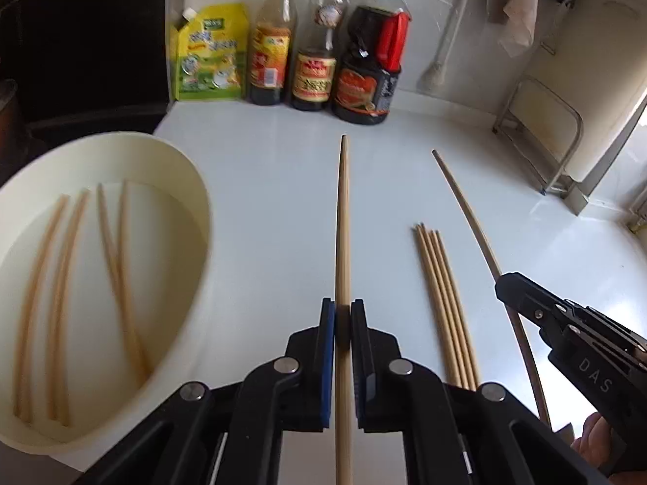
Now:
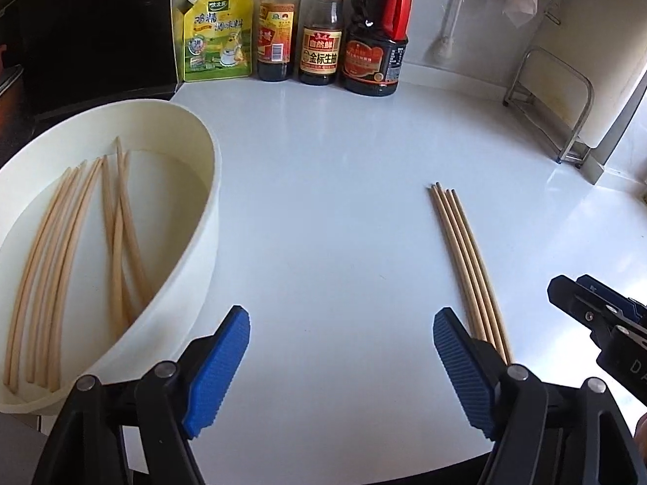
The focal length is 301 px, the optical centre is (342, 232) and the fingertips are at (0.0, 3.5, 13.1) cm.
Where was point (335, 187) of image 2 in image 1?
[323, 227]
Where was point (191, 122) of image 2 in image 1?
[183, 163]
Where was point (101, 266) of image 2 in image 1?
[106, 304]
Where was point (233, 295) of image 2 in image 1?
[229, 339]
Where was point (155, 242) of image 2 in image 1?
[153, 282]
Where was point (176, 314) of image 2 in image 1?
[184, 359]
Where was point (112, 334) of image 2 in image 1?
[136, 376]
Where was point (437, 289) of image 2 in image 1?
[417, 335]
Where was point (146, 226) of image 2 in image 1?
[142, 263]
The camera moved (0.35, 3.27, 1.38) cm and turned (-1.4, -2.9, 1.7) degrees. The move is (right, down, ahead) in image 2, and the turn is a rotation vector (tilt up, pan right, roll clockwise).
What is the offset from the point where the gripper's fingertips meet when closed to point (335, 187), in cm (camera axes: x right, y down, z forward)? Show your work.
Same point in image 1: (323, 227)
Lens distortion: small
With the camera's turn undone = (323, 227) rotated by (1.4, 2.9, -1.7) degrees = (338, 220)
Parallax in y = 220 - 187 = 33 px
Pixels from centre = 220 - 232 = -12 px
Depth = (focal length × move down - pixels from centre × move ahead) / parallax = (301 × 3.27 - (-12) × 1.38) / 33 = (984.27 - (-16.56)) / 33 = 1000.83 / 33 = 30.3 cm
Right of the camera = (x - centre x) × depth / focal length = (335 - 342) × 30.3 / 301 = -0.7 cm
Down from the camera = (y - centre y) × depth / focal length = (187 - 232) × 30.3 / 301 = -4.5 cm
From the fingertips = (right, down, depth) - fingertips = (-0.7, -4.5, 30.3) - (0.0, 3.5, 13.1) = (-0.7, -8.0, 17.2) cm
Would closing now pinch that exact spot? no
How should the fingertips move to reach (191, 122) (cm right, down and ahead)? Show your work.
Same point in image 1: (183, 163)
Lens distortion: too large to triangulate
Depth ≈ 21.5 cm
Right of the camera ≈ -12.5 cm
Down from the camera ≈ -9.1 cm
From the fingertips = (right, down, depth) - fingertips = (-12.5, -9.1, 21.5) - (0.0, 3.5, 13.1) = (-12.5, -12.6, 8.4) cm
Would closing now pinch that exact spot? no
